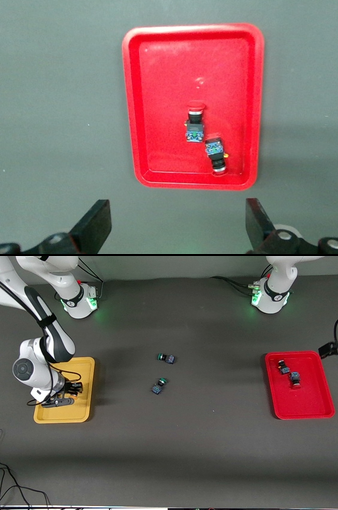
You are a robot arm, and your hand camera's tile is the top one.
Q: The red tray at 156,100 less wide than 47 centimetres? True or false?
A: true
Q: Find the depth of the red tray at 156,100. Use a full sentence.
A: The range from the camera to the red tray at 156,100 is 19.4 inches.
